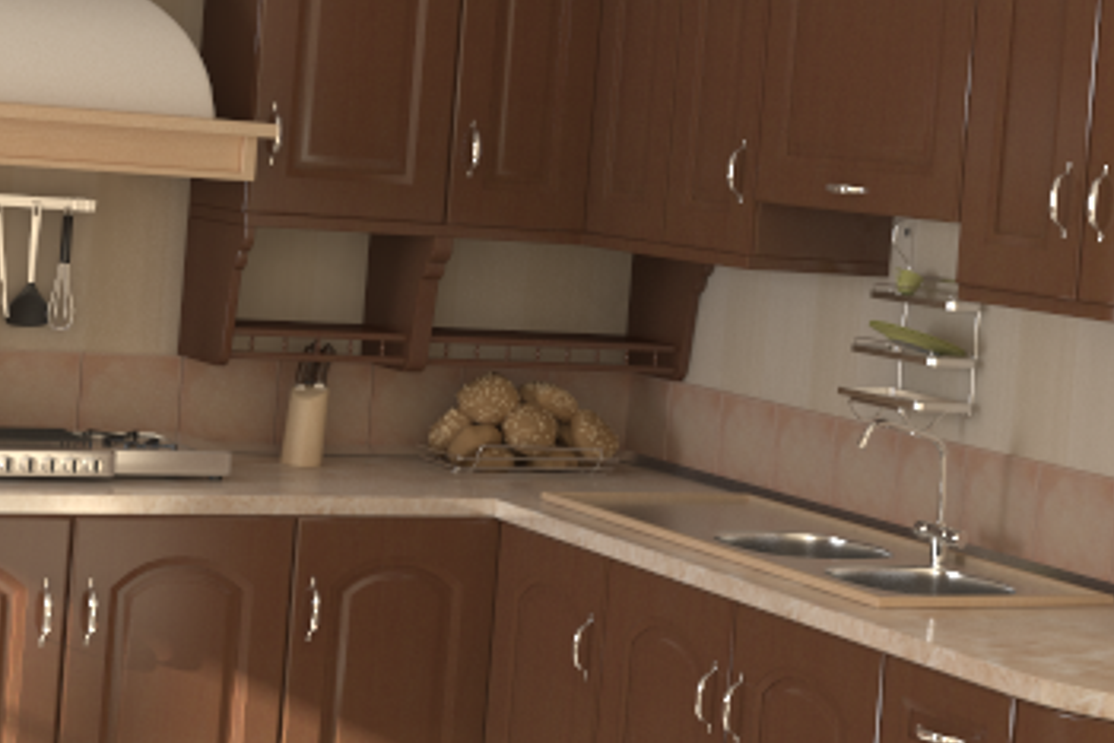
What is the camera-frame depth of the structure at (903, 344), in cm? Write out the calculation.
Edges: (901, 220), (883, 427)
Real span across the line of sight ≈ 36.4 cm
Span in the image = sqrt((901 - 883)^2 + (427 - 220)^2) = 208 px
Focal length ≈ 2810 px
Distance from the camera = focal length * real span / span in the image = 2810 * 36.4 / 208 = 491.8 cm
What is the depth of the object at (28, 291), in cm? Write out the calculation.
Edges: (35, 214), (35, 328)
Real span across the line of sight ≈ 21.3 cm
Span in the image = 328 - 214 = 114 px
Distance from the camera = focal length * real span / span in the image = 2810 * 21.3 / 114 = 525.0 cm
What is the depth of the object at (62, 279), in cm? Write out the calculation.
Edges: (63, 213), (61, 331)
Real span across the line of sight ≈ 22.1 cm
Span in the image = sqrt((63 - 61)^2 + (331 - 213)^2) = 118 px
Distance from the camera = focal length * real span / span in the image = 2810 * 22.1 / 118 = 526.3 cm
